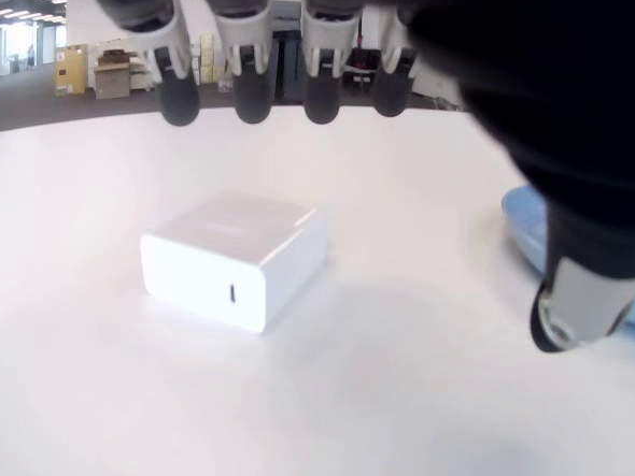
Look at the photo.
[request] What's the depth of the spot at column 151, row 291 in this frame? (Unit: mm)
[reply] 220 millimeters.
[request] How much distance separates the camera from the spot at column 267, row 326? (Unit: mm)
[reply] 206 millimeters.
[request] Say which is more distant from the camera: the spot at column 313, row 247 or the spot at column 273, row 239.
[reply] The spot at column 313, row 247.
